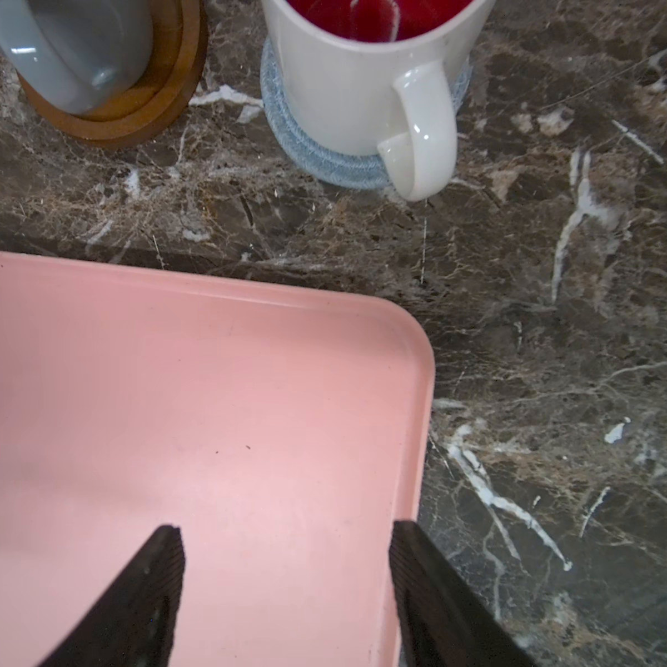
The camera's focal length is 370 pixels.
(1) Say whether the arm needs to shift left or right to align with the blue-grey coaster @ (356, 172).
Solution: My answer: right.
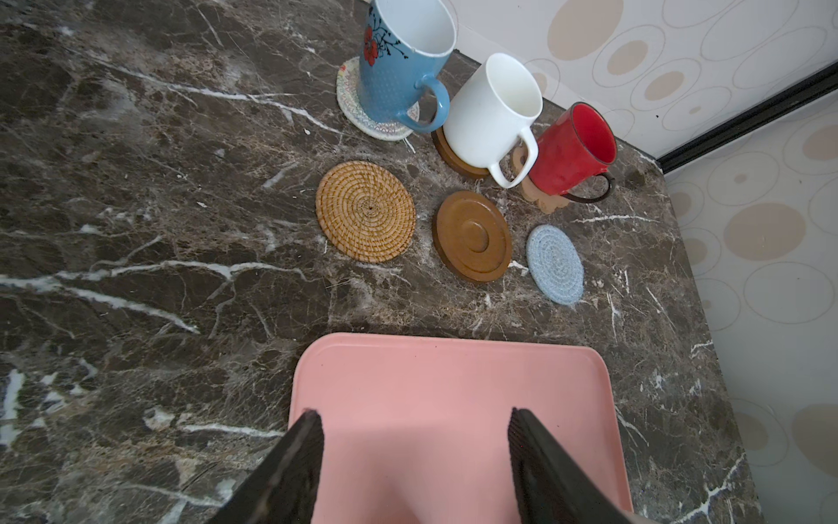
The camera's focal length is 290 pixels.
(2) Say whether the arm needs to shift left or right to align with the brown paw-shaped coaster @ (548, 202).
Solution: My answer: right.
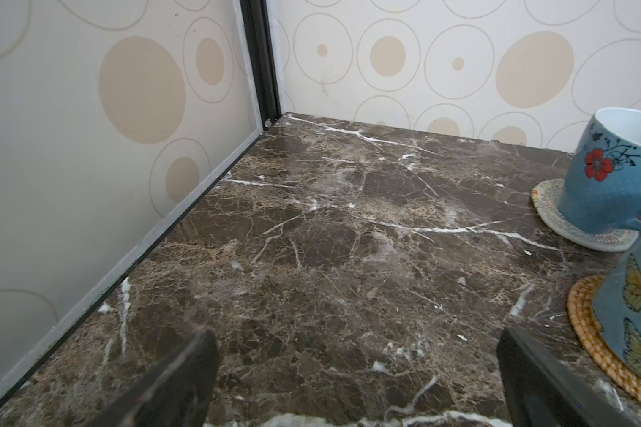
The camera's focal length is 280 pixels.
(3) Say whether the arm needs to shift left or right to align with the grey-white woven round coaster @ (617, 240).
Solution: My answer: right.
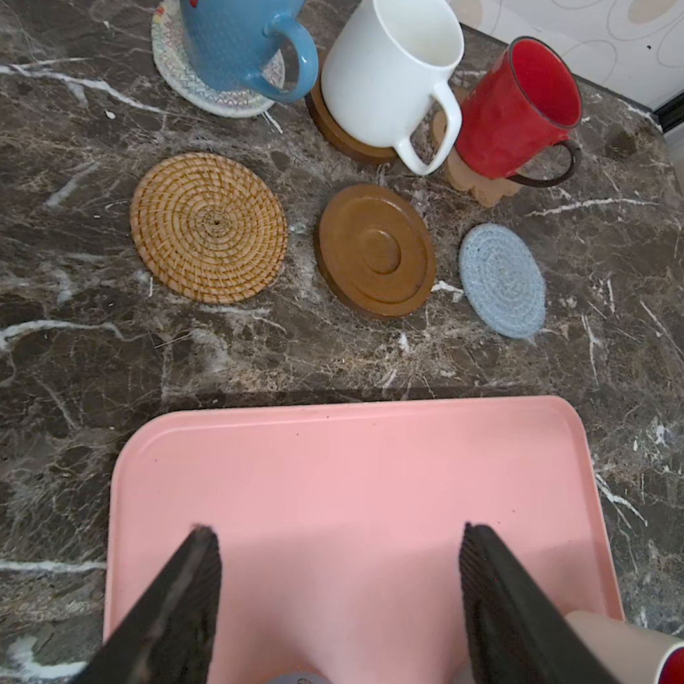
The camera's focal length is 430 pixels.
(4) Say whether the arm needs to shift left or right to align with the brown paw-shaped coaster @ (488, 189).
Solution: My answer: right.
